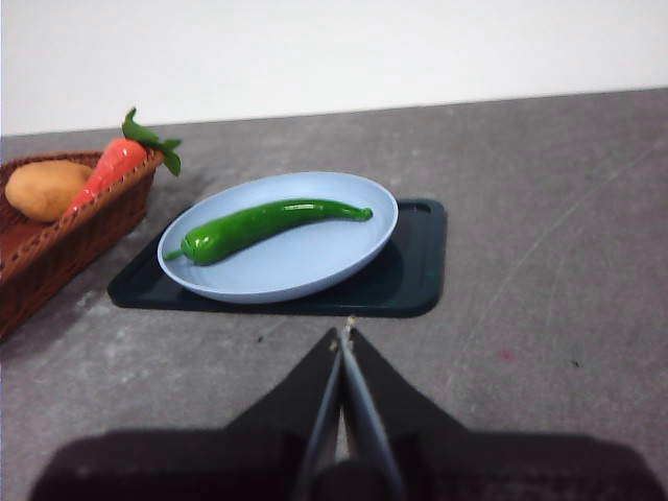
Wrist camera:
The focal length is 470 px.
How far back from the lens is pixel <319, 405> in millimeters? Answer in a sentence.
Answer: Its depth is about 89 millimetres.
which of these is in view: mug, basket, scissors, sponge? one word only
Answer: Basket
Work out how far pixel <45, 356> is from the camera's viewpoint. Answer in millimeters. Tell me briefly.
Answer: Looks like 331 millimetres.
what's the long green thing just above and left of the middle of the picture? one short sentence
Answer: It's a green pepper.
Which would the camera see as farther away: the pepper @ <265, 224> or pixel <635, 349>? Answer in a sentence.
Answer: I think the pepper @ <265, 224>.
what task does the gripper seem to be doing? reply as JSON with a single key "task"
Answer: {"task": "picking up or placing a green pepper on a light blue plate"}
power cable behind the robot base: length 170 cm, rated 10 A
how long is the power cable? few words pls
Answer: 170 cm
